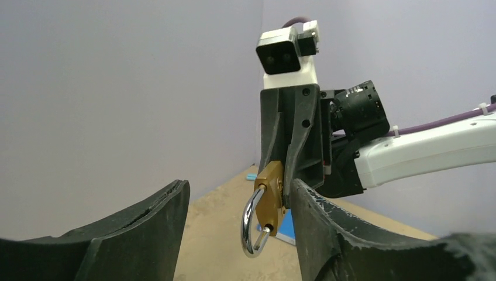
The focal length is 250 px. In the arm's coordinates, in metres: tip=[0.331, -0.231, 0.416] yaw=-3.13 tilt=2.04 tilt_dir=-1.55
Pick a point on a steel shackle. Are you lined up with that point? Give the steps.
Steel shackle: at (245, 225)
Spot straight below the gripper: (238, 225)
Offset right in the picture ≈ 0.004 m
Offset up in the picture ≈ -0.001 m
Picture right, in the arm's axes = (cos(yaw), sin(yaw)) = (cos(-3.13), sin(-3.13)) = (-1.000, -0.012)
Picture up, in the arm's axes = (-sin(yaw), cos(yaw)) = (0.012, -1.000)
Move = offset right · picture right + offset up · picture up = 0.004 · (-1.000, -0.012) + (-0.001) · (0.012, -1.000) = (-0.004, 0.001) m
Goal = tip + move = (0.331, -0.231) + (-0.004, 0.001) = (0.327, -0.230) m
Length of the move = √((-0.004)² + 0.001²) = 0.004 m
Lined up (within 0.02 m)? 0.004 < 0.02, so yes
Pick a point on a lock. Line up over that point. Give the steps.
Lock: at (271, 191)
Spot straight below the gripper: (238, 225)
Offset right in the picture ≈ 0.022 m
Offset up in the picture ≈ 0.031 m
Picture right, in the arm's axes = (cos(yaw), sin(yaw)) = (cos(-3.13), sin(-3.13)) = (-1.000, -0.012)
Picture up, in the arm's axes = (-sin(yaw), cos(yaw)) = (0.012, -1.000)
Move = offset right · picture right + offset up · picture up = 0.022 · (-1.000, -0.012) + 0.031 · (0.012, -1.000) = (-0.022, -0.031) m
Goal = tip + move = (0.331, -0.231) + (-0.022, -0.031) = (0.309, -0.262) m
Length of the move = √((-0.022)² + (-0.031)²) = 0.038 m
Lined up before moving (within 0.02 m)? 0.038 ≥ 0.02, so no
